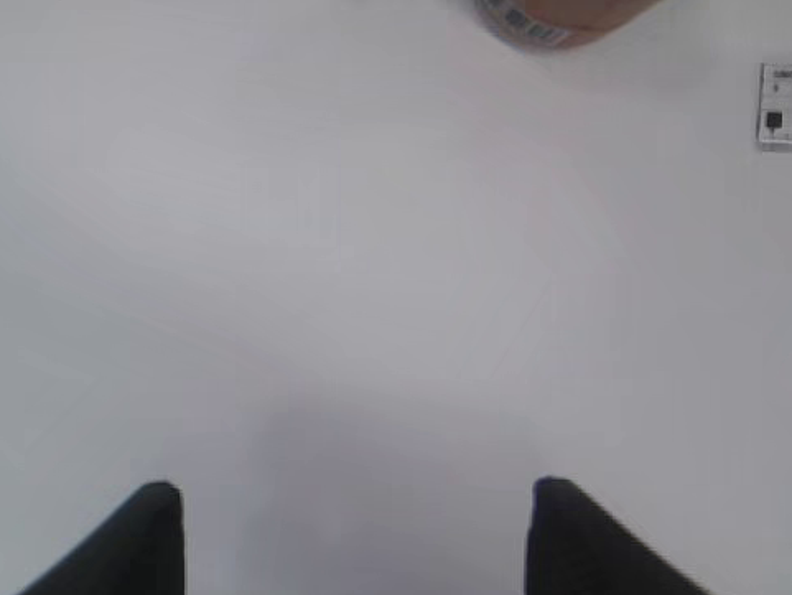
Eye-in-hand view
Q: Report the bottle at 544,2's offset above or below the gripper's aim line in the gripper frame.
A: up: 7.5 cm
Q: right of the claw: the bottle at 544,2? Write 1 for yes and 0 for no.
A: 1
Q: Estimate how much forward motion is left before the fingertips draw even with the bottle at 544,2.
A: ~13.7 cm
